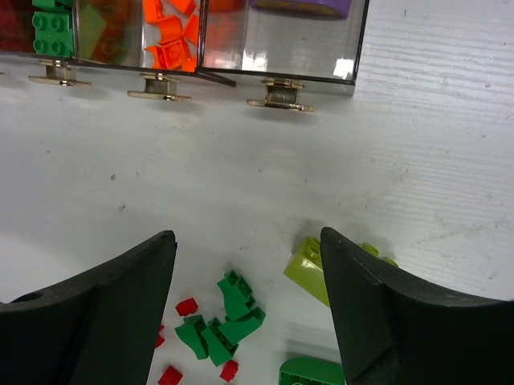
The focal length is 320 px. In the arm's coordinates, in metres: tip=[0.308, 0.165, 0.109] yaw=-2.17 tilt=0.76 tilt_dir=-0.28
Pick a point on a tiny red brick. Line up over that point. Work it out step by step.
Tiny red brick: pixel (188, 306)
Spot straight below the gripper: (285, 203)
Offset right in the image ≈ -0.084 m
Offset up in the image ≈ -0.092 m
Image right, in the arm's axes = (cos(yaw), sin(yaw)) = (cos(-2.17), sin(-2.17)) = (-0.564, -0.826)
Image up, in the arm's axes = (-sin(yaw), cos(yaw)) = (0.826, -0.564)
Move = offset right × image right + offset up × image up = -0.084 × (-0.564, -0.826) + (-0.092) × (0.826, -0.564) = (-0.029, 0.121) m
Goal = tip + move = (0.308, 0.165) + (-0.029, 0.121) = (0.279, 0.286) m
Length of the move = √((-0.029)² + 0.121²) = 0.124 m
Lined up before moving (within 0.02 m)? 0.124 ≥ 0.02, so no
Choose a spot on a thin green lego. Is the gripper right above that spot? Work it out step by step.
Thin green lego: pixel (189, 330)
Spot straight below the gripper: (285, 203)
Offset right in the image ≈ -0.077 m
Offset up in the image ≈ -0.107 m
Image right, in the arm's axes = (cos(yaw), sin(yaw)) = (cos(-2.17), sin(-2.17)) = (-0.564, -0.826)
Image up, in the arm's axes = (-sin(yaw), cos(yaw)) = (0.826, -0.564)
Move = offset right × image right + offset up × image up = -0.077 × (-0.564, -0.826) + (-0.107) × (0.826, -0.564) = (-0.045, 0.124) m
Goal = tip + move = (0.308, 0.165) + (-0.045, 0.124) = (0.263, 0.289) m
Length of the move = √((-0.045)² + 0.124²) = 0.132 m
Lined up (within 0.02 m)? 0.132 ≥ 0.02, so no
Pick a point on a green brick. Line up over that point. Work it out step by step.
Green brick: pixel (54, 28)
Spot straight below the gripper: (285, 203)
Offset right in the image ≈ -0.160 m
Offset up in the image ≈ 0.127 m
Image right, in the arm's axes = (cos(yaw), sin(yaw)) = (cos(-2.17), sin(-2.17)) = (-0.564, -0.826)
Image up, in the arm's axes = (-sin(yaw), cos(yaw)) = (0.826, -0.564)
Move = offset right × image right + offset up × image up = -0.160 × (-0.564, -0.826) + 0.127 × (0.826, -0.564) = (0.195, 0.061) m
Goal = tip + move = (0.308, 0.165) + (0.195, 0.061) = (0.503, 0.226) m
Length of the move = √(0.195² + 0.061²) = 0.204 m
Lined up before moving (within 0.02 m)? 0.204 ≥ 0.02, so no
